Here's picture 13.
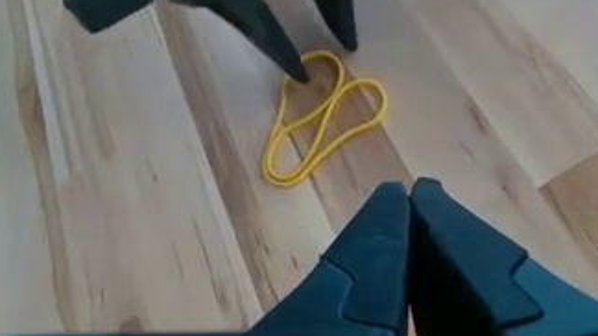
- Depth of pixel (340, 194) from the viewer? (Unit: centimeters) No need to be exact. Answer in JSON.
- {"answer_cm": 29}
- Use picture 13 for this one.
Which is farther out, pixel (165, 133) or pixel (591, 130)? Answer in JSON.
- {"answer": "pixel (165, 133)"}
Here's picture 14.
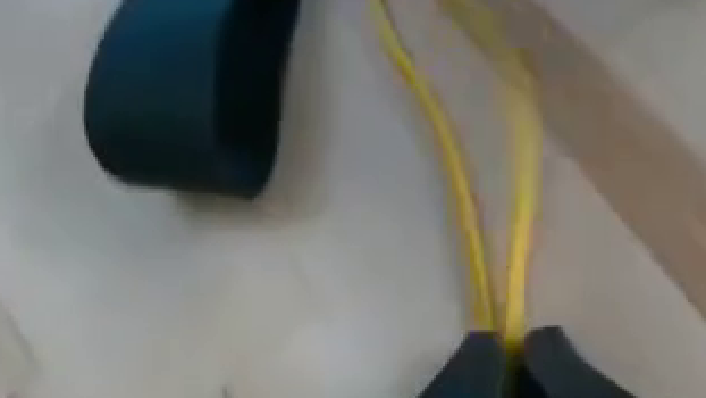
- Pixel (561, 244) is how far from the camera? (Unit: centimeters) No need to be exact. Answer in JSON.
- {"answer_cm": 11}
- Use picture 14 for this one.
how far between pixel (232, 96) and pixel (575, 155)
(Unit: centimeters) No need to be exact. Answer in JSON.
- {"answer_cm": 5}
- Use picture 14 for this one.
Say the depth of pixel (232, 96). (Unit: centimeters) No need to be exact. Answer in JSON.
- {"answer_cm": 11}
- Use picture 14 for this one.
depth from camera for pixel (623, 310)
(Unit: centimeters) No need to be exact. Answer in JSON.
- {"answer_cm": 10}
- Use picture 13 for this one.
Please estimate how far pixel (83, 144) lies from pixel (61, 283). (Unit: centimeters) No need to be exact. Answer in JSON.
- {"answer_cm": 8}
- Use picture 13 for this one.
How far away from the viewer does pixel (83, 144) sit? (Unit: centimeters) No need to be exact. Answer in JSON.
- {"answer_cm": 36}
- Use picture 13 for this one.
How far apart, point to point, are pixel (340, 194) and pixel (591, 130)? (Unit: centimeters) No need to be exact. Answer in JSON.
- {"answer_cm": 12}
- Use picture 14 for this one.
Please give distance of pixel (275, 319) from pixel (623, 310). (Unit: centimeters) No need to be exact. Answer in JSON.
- {"answer_cm": 5}
